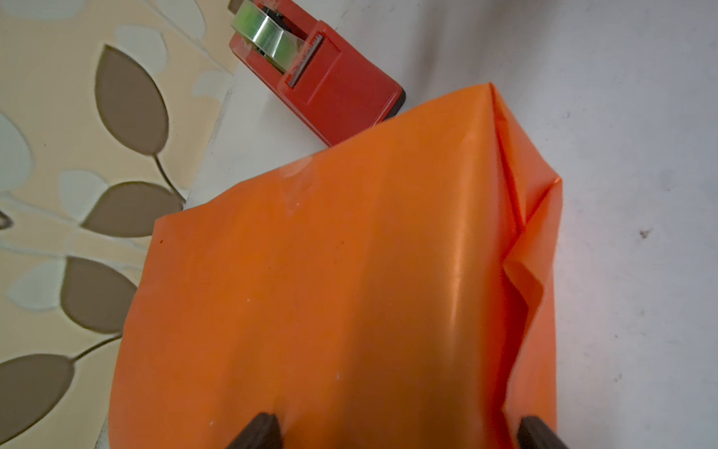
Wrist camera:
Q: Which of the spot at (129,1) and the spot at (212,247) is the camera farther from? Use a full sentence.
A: Between the spot at (129,1) and the spot at (212,247), the object deeper in the scene is the spot at (129,1).
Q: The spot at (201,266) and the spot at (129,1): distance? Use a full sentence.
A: Going straight from the spot at (201,266) to the spot at (129,1) covers 42.9cm.
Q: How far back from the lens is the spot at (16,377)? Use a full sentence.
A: In camera coordinates, the spot at (16,377) has a depth of 38.8cm.
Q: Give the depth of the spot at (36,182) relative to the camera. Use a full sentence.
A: The distance from the camera to the spot at (36,182) is 40.1cm.
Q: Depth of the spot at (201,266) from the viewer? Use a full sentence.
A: From where the picture was taken, the spot at (201,266) is about 17.9cm away.
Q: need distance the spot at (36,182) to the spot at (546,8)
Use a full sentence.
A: Between the spot at (36,182) and the spot at (546,8), the distance is 50.1cm.
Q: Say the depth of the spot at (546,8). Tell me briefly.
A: Measured from the camera, the spot at (546,8) is 17.8cm away.
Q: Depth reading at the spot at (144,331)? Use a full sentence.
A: The range from the camera to the spot at (144,331) is 20.7cm.
